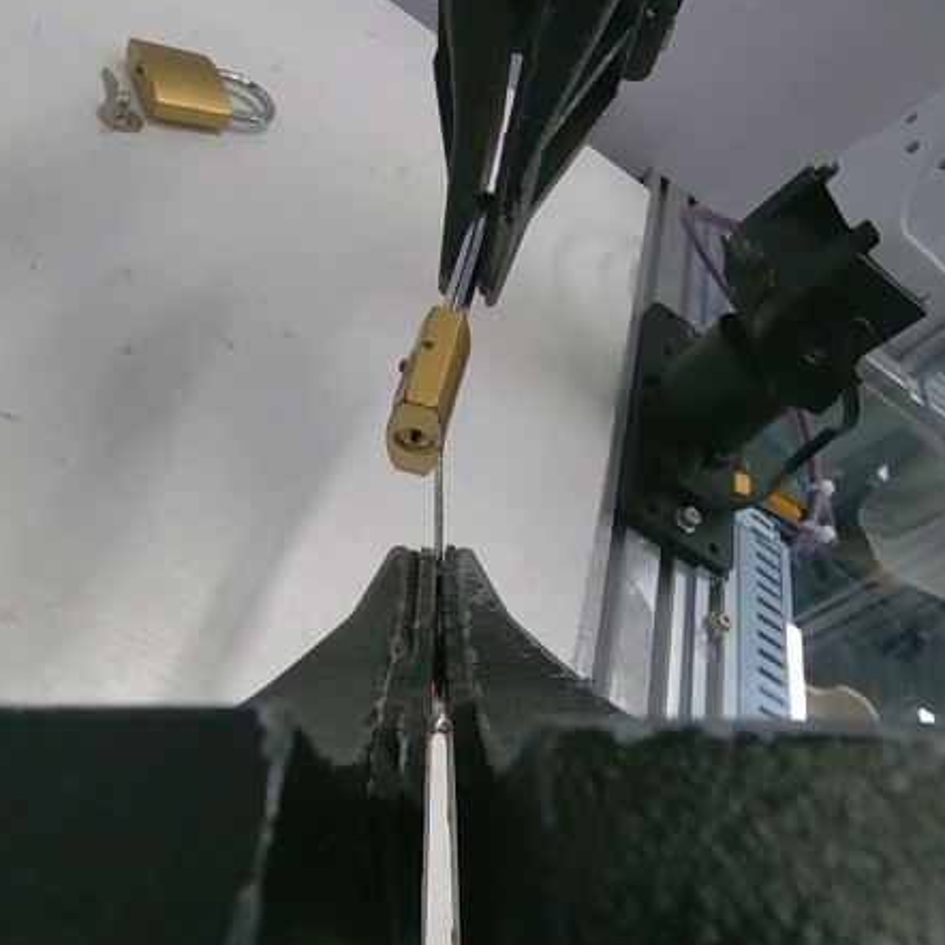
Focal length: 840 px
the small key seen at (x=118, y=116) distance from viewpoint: 38.7 centimetres
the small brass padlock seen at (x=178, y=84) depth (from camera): 39.9 centimetres
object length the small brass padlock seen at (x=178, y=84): 7.4 centimetres
